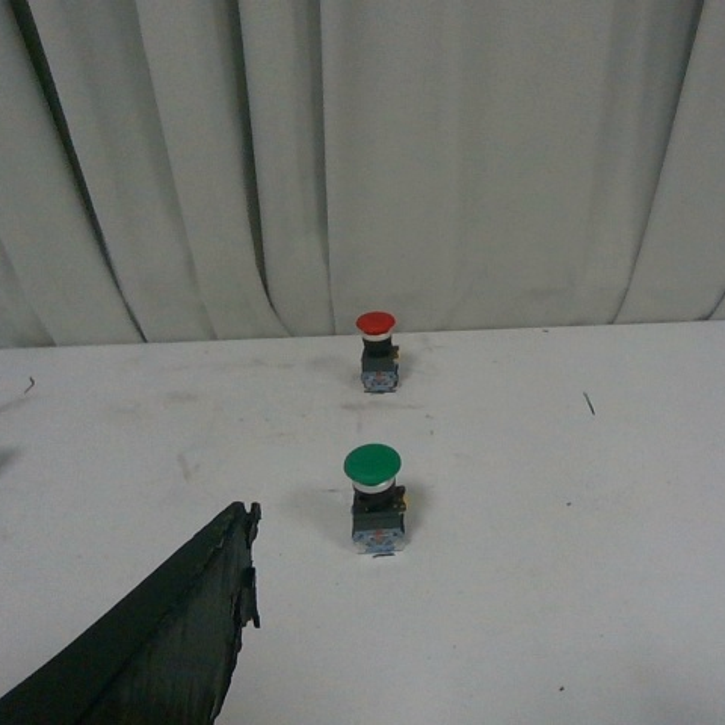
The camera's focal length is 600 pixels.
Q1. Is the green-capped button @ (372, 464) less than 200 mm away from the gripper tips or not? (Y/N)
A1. N

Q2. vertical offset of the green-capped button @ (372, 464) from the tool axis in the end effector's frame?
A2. 186 mm down

